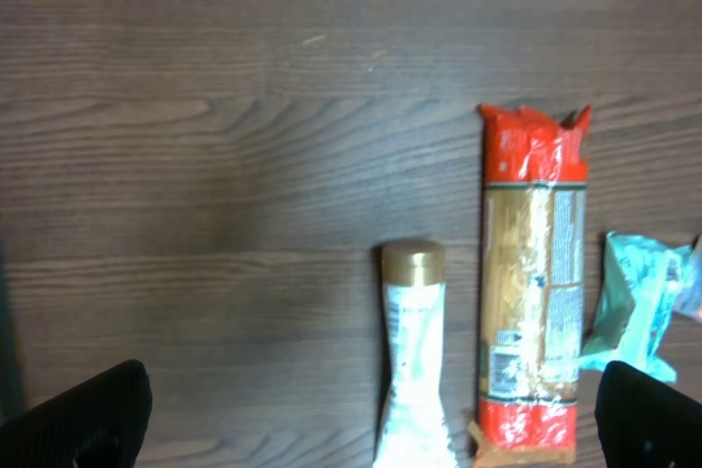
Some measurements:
Prompt: Gripper needs to go left or right to reach the teal packet?
A. left
B. right
Response: B

Prompt: What's the approach distance from the fingertips to the teal packet?
A. 0.737 m
B. 0.507 m
C. 0.240 m
D. 0.348 m
Response: C

